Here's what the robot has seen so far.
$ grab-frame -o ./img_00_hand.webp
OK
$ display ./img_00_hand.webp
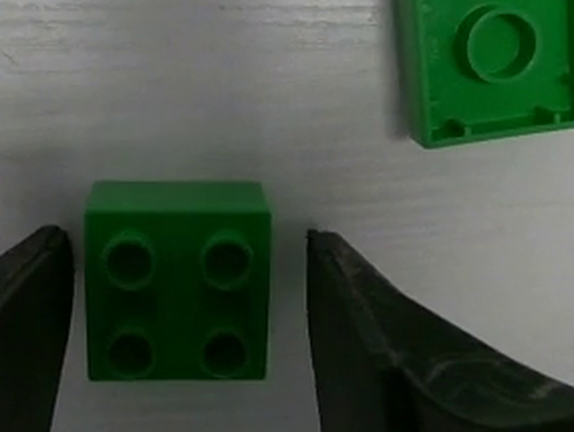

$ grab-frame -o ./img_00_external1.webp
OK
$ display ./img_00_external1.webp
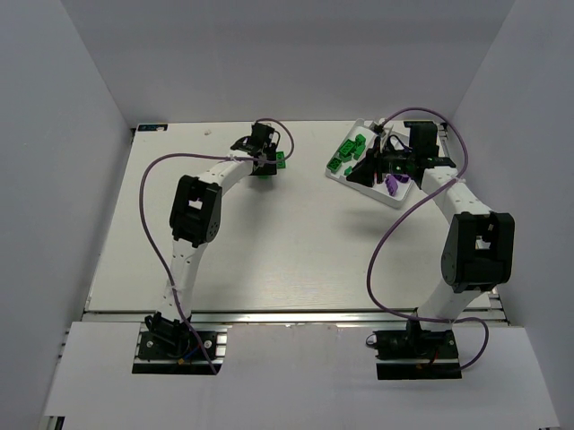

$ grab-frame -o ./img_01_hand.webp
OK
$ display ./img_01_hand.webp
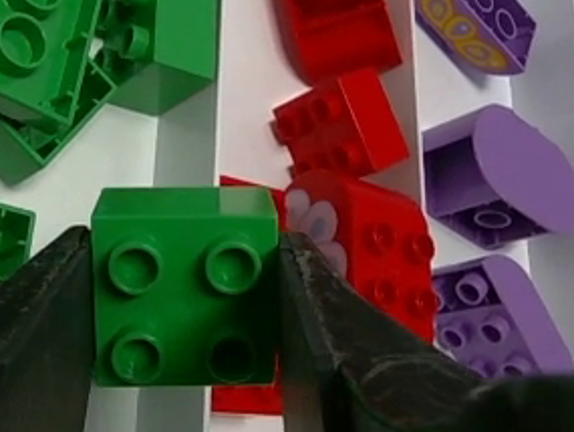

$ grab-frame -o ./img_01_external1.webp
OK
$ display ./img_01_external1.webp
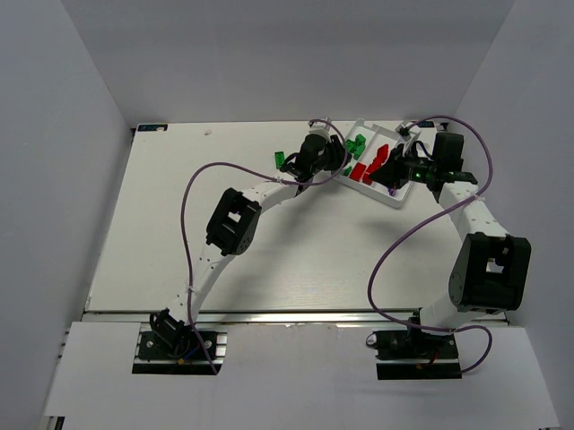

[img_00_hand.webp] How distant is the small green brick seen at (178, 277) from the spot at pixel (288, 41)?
roughly 47 millimeters
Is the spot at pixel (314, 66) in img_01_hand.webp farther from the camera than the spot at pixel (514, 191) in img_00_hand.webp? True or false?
true
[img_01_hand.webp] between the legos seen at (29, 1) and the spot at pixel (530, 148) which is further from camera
the spot at pixel (530, 148)
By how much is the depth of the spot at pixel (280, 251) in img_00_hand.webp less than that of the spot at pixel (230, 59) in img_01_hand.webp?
104 millimeters
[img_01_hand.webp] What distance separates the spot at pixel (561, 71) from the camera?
roughly 347 millimeters
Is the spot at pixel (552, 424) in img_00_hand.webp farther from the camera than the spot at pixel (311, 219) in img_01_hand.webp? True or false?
false
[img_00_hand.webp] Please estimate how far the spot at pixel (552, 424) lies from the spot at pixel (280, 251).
roughly 112 millimeters
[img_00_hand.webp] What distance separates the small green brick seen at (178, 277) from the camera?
roughly 133 millimeters
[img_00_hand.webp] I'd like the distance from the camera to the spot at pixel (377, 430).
roughly 85 millimeters
